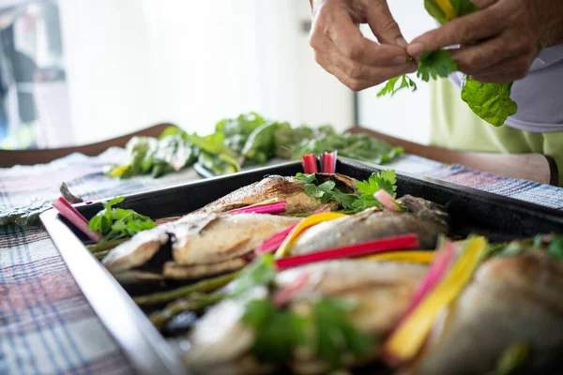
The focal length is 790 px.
- Camera-to-herb stem seen at x=186, y=290 range? Measure in inches.
- 23.6 inches
- The spot at pixel x=503, y=73 — depth? Measure in inches.
- 27.4 inches
- Tell me: the green leafy vegetable seen at x=302, y=329 or the cooked vegetable seen at x=352, y=251, which is nearer the camera?
- The green leafy vegetable
